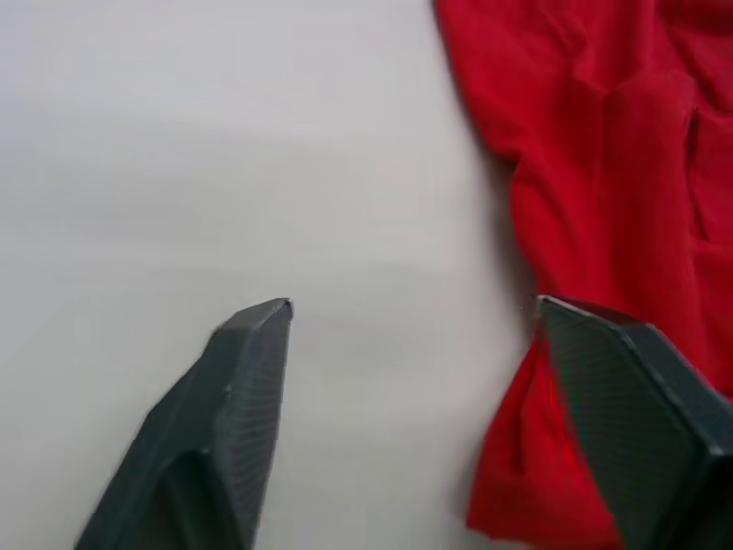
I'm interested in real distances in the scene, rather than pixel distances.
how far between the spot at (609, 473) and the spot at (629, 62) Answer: 19.2 cm
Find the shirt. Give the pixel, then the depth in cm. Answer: (596, 159), 16.4 cm
